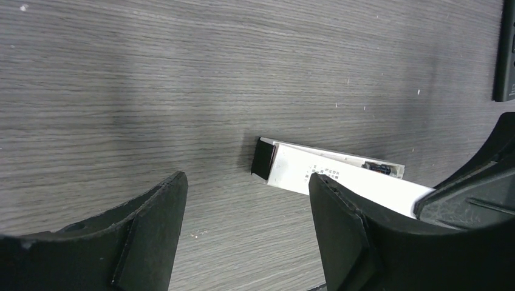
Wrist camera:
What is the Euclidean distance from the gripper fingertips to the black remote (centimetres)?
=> 38.1 cm
